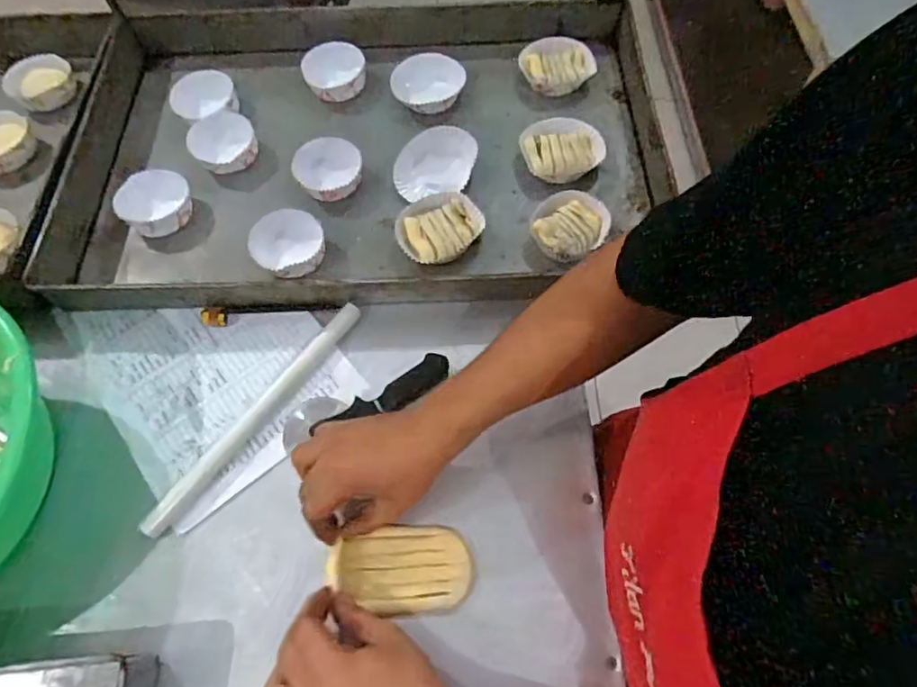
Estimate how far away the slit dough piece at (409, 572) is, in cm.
48.3
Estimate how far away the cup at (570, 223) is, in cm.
63.5
